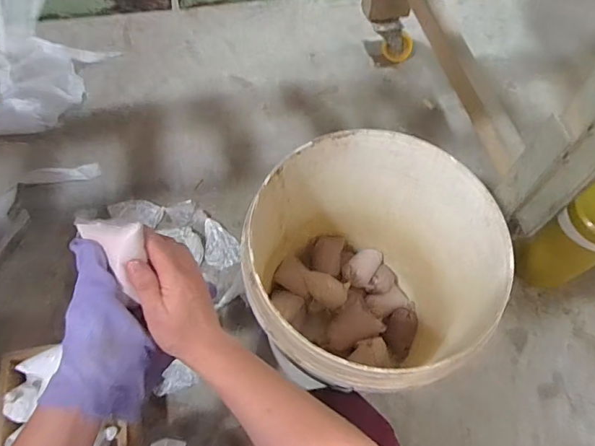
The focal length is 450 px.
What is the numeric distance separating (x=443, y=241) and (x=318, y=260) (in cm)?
23.8

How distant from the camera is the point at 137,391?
47.3cm

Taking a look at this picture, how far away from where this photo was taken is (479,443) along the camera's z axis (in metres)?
0.742

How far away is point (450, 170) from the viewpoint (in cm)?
57.0

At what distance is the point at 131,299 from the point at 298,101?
2.470ft

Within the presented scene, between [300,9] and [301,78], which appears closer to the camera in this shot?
[301,78]

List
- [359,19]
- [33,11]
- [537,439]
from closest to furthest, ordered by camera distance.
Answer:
[33,11], [537,439], [359,19]

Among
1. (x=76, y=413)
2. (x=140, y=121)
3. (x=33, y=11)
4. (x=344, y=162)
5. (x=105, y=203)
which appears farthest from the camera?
(x=140, y=121)

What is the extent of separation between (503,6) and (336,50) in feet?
1.948

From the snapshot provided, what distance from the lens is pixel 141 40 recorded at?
1.168 meters

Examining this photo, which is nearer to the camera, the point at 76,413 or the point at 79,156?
the point at 76,413

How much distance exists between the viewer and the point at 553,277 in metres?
0.866

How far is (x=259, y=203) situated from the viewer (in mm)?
530

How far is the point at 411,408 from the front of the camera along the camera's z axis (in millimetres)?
766

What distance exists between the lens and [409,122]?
105.2cm

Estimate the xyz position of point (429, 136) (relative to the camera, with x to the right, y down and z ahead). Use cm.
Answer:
(30.8, -20.2, 103.7)

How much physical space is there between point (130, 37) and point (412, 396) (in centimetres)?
108.1

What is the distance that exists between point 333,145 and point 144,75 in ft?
2.330

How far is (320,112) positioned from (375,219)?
15.34 inches

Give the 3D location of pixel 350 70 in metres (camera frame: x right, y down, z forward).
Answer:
(0.135, -0.387, 1.129)

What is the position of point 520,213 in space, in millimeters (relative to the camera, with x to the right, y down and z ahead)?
(404, -16, 799)

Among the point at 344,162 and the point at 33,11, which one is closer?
the point at 33,11

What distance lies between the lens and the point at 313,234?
0.799 m
